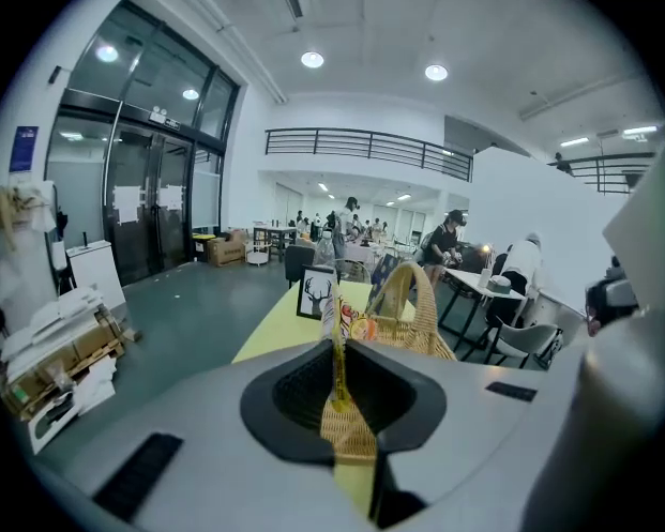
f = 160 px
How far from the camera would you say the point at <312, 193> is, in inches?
~231.0 inches.
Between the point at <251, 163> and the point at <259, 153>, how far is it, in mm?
~539 millimeters.
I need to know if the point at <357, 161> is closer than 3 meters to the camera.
No.
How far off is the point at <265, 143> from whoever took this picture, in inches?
~157.6 inches.
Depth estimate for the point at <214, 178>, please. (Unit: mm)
~3013 millimeters.
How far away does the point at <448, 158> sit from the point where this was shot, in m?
~3.578 meters.
